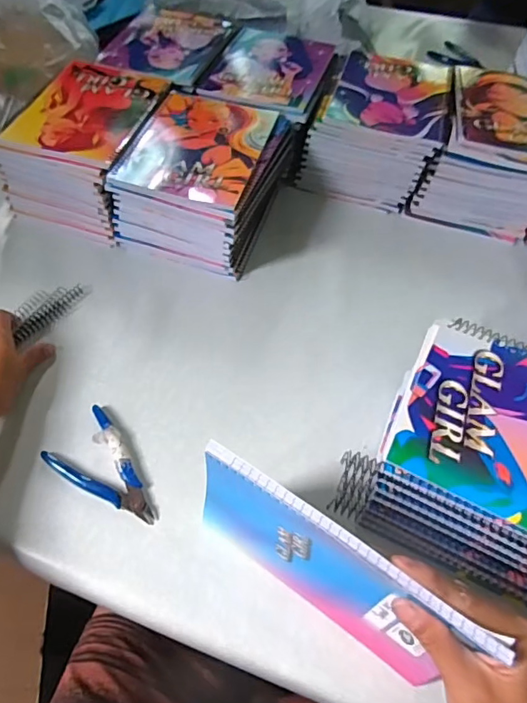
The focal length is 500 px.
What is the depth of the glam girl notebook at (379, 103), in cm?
65.8
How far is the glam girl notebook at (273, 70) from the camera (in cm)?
69.4
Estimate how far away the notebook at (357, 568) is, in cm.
34.6
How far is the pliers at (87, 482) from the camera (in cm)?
45.6
